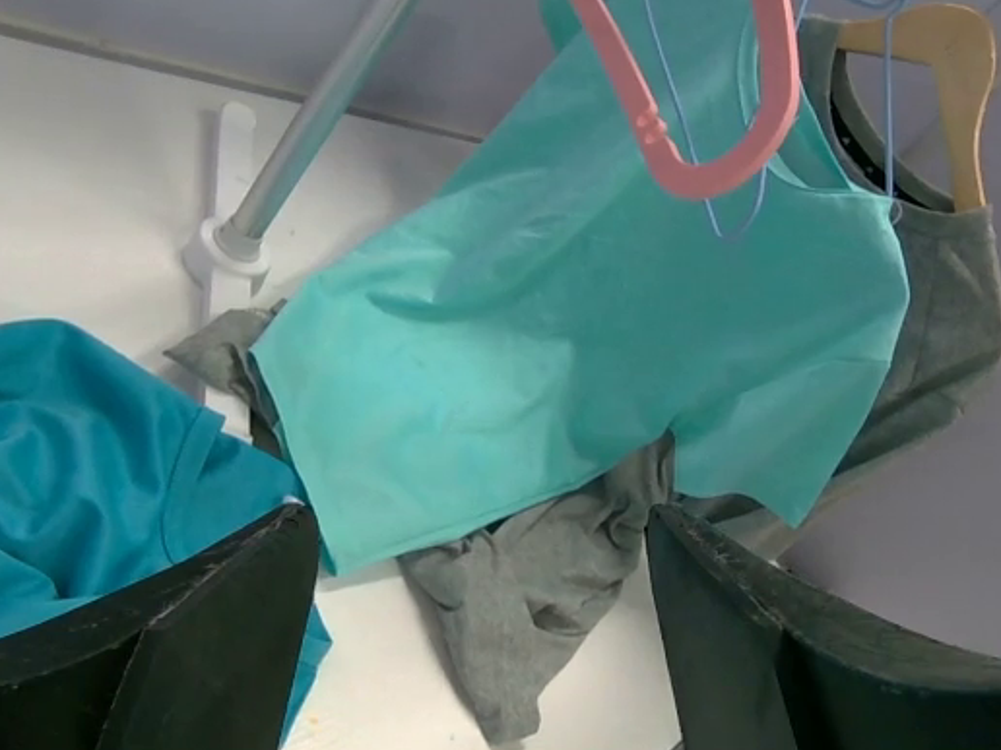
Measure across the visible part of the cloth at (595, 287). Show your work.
True span ~ 43.5 cm
Endpoints: (275, 321), (900, 256)
Apparent span = sqrt((900 - 275)**2 + (321 - 256)**2) = 628 px
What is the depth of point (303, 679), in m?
0.412
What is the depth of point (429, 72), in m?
0.886
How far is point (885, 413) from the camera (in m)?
0.628
